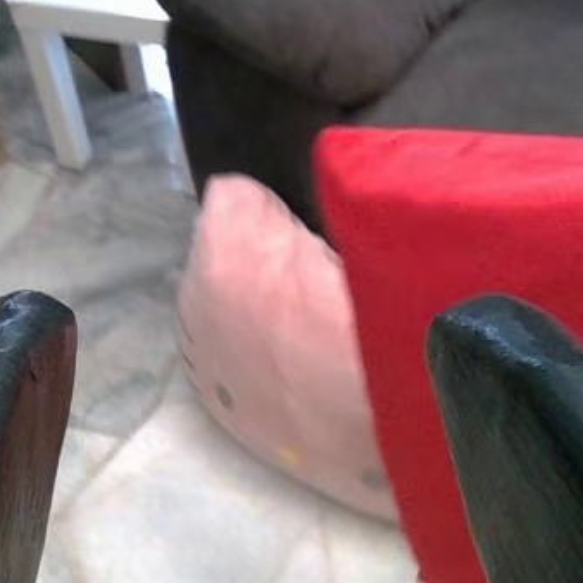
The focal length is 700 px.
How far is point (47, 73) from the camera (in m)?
1.189
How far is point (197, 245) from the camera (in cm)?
76.6
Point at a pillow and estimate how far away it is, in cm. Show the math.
Location: (263, 300)
Endpoints: (233, 176), (298, 478)
Apparent size = √((298 − 233)² + (478 − 176)²) = 309 px
Real size ≈ 34.1 cm
Depth = focal length × real size ÷ apparent size = 700 × 34.1 ÷ 309 = 77.2 cm
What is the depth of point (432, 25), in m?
0.695
